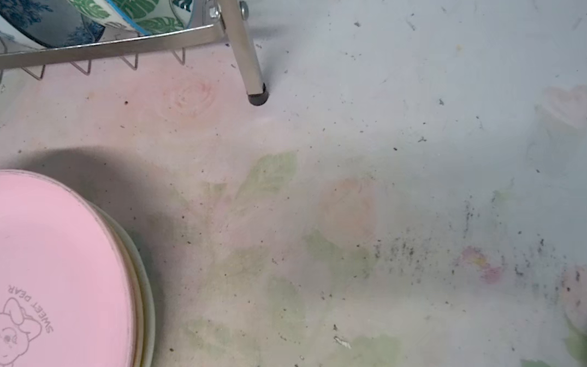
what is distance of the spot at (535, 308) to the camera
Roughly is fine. About 0.24 meters.
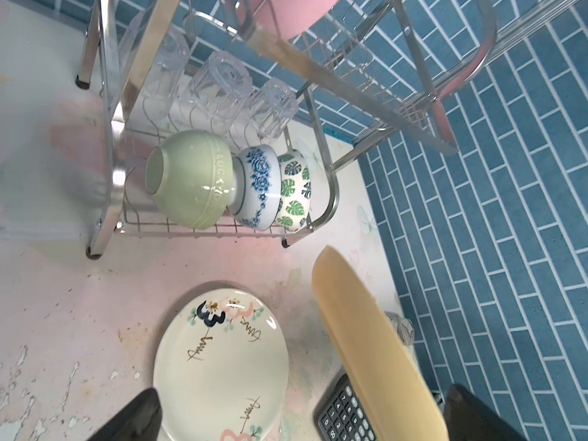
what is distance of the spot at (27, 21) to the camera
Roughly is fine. About 0.40 meters.
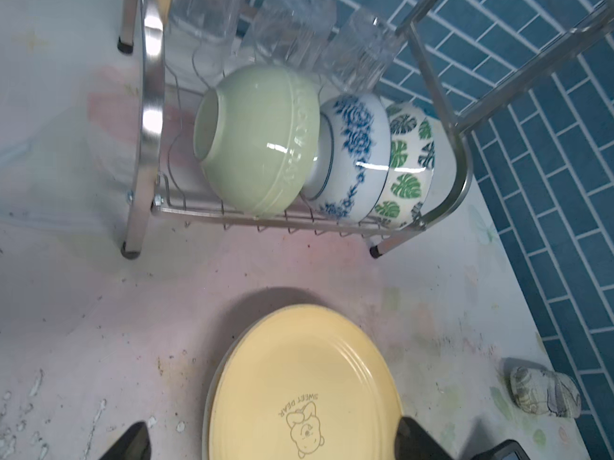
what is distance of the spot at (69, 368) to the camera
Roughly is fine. About 0.21 meters.
